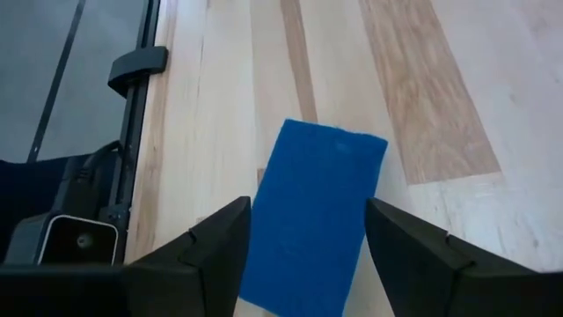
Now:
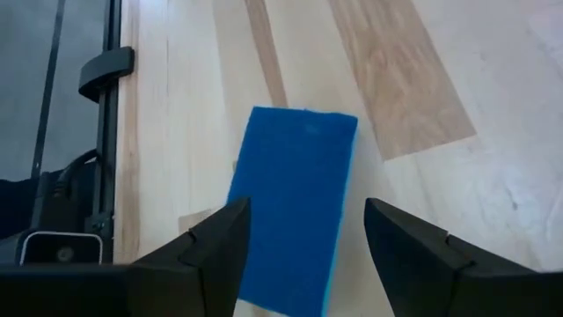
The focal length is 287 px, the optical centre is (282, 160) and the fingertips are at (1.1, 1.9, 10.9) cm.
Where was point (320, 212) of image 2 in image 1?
[343, 227]
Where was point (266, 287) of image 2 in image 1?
[281, 294]
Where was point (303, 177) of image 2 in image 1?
[330, 192]
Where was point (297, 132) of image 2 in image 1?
[327, 148]
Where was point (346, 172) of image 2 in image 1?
[372, 191]
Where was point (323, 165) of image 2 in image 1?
[350, 182]
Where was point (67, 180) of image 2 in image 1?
[92, 166]
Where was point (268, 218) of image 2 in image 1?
[291, 228]
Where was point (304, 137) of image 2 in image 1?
[334, 154]
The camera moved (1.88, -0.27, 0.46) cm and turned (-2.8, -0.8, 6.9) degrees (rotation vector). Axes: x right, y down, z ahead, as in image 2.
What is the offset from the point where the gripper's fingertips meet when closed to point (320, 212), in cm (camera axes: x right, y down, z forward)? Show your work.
Match in image 1: (343, 227)
Lens distortion: small
With the camera's turn undone = (343, 227) rotated by (2.8, 0.8, -6.9) degrees = (353, 205)
Disparity in x = 353 - 320 = 33 px
Pixels from centre = 353 - 282 = 71 px
Depth = (focal length × move right - pixels from centre × move ahead) / disparity = (287 × 1.88 - 71 × 0.46) / 33 = (539.56 - 32.66) / 33 = 506.9 / 33 = 15.4 cm
Right of the camera = (x - centre x) × depth / focal length = (320 - 282) × 15.4 / 287 = 2.0 cm
Down from the camera = (y - centre y) × depth / focal length = (212 - 160) × 15.4 / 287 = 2.8 cm
Offset = (right, down, depth) - fingertips = (2.0, 2.8, 15.4) - (1.1, 1.9, 10.9) = (0.9, 0.9, 4.5) cm
Would the fingertips close on that exact spot? no
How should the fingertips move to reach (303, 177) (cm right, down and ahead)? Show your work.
Match in image 1: (330, 192)
Lens distortion: small
With the camera's turn undone = (330, 192) rotated by (2.8, 0.8, -6.9) degrees = (337, 172)
Disparity in x = 337 - 303 = 34 px
Pixels from centre = 337 - 282 = 55 px
Depth = (focal length × move right - pixels from centre × move ahead) / disparity = (287 × 1.88 - 55 × 0.46) / 34 = (539.56 - 25.3) / 34 = 514.26 / 34 = 15.1 cm
Right of the camera = (x - centre x) × depth / focal length = (303 - 282) × 15.1 / 287 = 1.1 cm
Down from the camera = (y - centre y) × depth / focal length = (177 - 160) × 15.1 / 287 = 0.9 cm
Offset = (right, down, depth) - fingertips = (1.1, 0.9, 15.1) - (1.1, 1.9, 10.9) = (0.0, -1.0, 4.2) cm
Would the fingertips close on that exact spot? no
